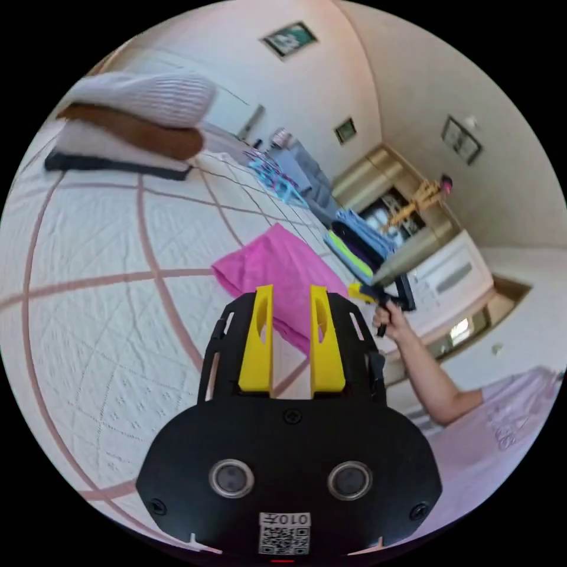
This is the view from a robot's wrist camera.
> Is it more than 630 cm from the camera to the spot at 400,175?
No
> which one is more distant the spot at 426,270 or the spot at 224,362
The spot at 426,270
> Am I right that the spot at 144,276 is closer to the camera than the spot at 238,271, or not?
Yes
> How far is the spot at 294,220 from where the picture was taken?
77.4 cm
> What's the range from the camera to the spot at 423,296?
197.3 cm
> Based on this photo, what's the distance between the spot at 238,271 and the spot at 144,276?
15.2 cm
